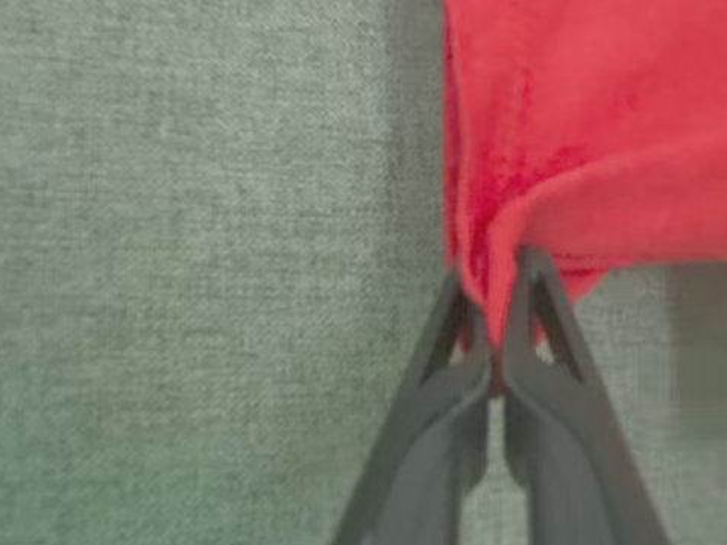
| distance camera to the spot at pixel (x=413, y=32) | 12 cm |
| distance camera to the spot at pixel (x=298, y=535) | 11 cm |
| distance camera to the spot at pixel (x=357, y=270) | 12 cm |
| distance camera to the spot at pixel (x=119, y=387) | 11 cm |
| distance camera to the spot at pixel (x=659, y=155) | 12 cm |
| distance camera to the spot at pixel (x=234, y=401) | 11 cm |
